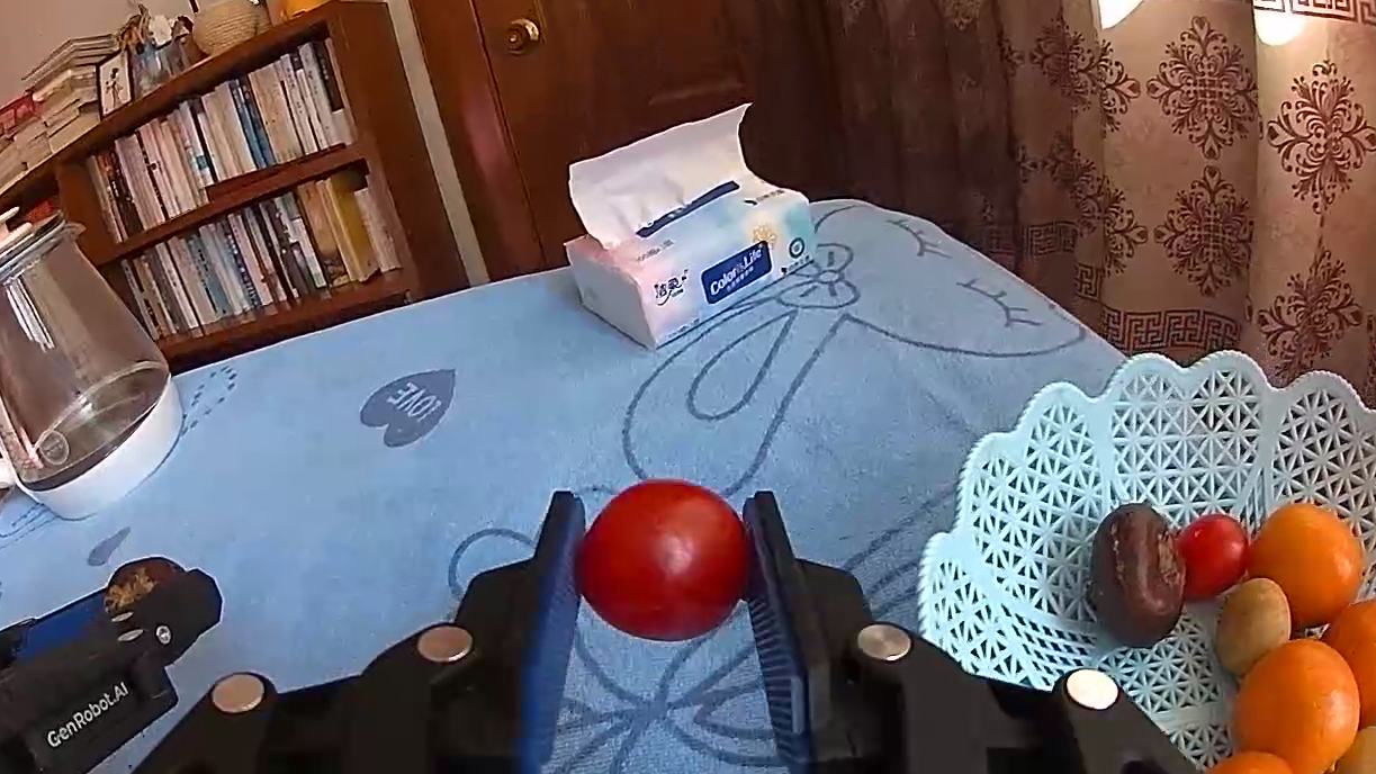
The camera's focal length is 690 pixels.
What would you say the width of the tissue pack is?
5.1 in

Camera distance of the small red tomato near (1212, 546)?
6.1 in

